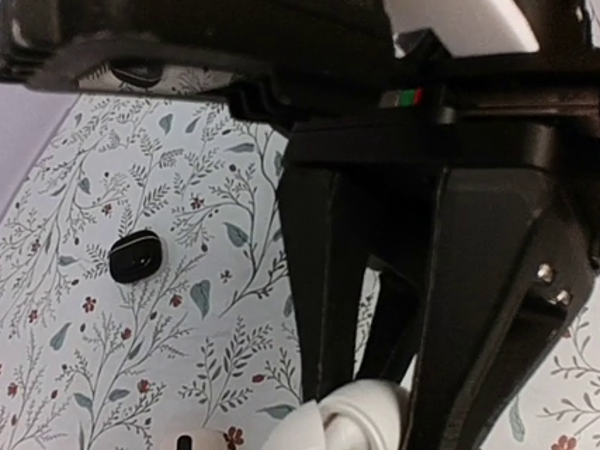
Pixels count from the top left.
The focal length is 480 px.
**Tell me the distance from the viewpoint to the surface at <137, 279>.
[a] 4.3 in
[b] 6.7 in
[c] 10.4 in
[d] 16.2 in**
[d] 16.2 in

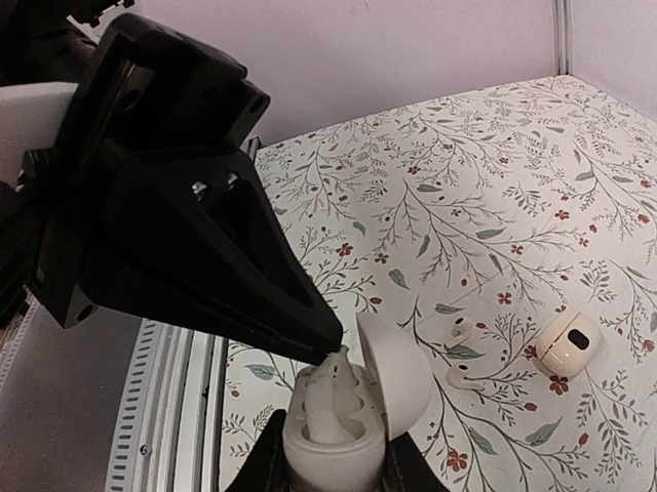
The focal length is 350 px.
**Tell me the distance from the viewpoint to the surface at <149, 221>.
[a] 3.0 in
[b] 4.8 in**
[a] 3.0 in

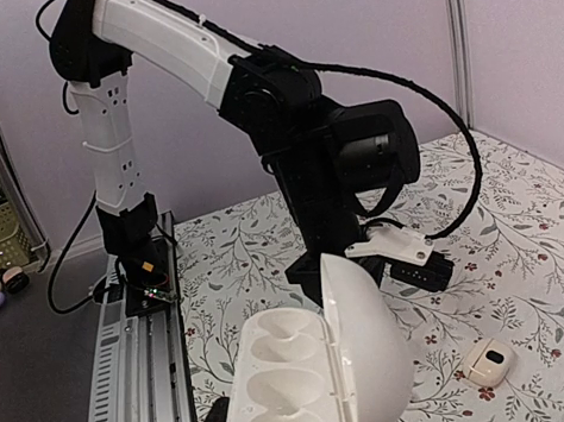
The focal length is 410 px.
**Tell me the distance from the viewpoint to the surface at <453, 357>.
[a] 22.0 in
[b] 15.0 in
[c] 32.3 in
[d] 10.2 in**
[b] 15.0 in

